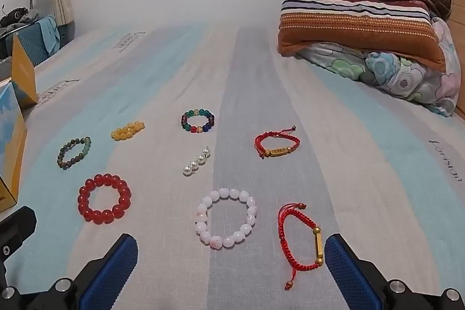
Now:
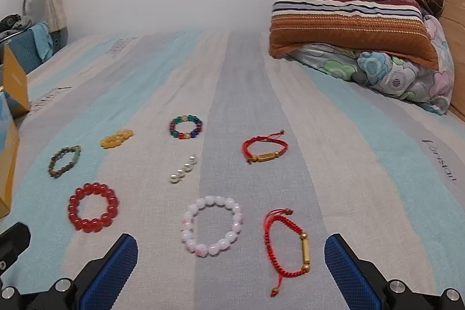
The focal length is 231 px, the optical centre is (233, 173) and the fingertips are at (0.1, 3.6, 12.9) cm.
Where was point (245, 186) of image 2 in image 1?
[258, 180]
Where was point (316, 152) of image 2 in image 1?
[326, 148]
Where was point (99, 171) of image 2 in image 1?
[109, 163]
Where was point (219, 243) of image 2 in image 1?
[234, 236]
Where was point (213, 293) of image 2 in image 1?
[227, 286]
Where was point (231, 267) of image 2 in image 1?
[245, 260]
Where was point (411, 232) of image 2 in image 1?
[417, 230]
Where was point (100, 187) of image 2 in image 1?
[111, 178]
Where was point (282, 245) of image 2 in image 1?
[296, 239]
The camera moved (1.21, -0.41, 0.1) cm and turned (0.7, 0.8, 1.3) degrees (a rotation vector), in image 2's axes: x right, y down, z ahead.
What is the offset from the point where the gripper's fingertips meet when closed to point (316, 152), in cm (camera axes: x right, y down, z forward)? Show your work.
In image 1: (326, 148)
Lens distortion: small
Corrected for the turn = (326, 148) rotated by (-0.7, -0.8, -1.3) degrees = (322, 149)
Disparity in x = 322 - 316 = 6 px, too small to triangulate
Estimated depth ~ 35.4 cm
Right of the camera ~ 13.2 cm
Down from the camera ~ -3.4 cm
From the fingertips = (right, down, depth) - fingertips = (13.2, -3.4, 35.4) - (0.1, 3.6, 12.9) = (13.1, -7.0, 22.5) cm
Between the fingers? no
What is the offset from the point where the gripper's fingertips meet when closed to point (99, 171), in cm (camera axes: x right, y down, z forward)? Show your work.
In image 1: (109, 163)
Lens distortion: too large to triangulate
Estimated depth ~ 28.7 cm
Right of the camera ~ -18.9 cm
Down from the camera ~ -0.2 cm
From the fingertips = (right, down, depth) - fingertips = (-18.9, -0.2, 28.7) - (0.1, 3.6, 12.9) = (-19.0, -3.8, 15.8) cm
Between the fingers? no
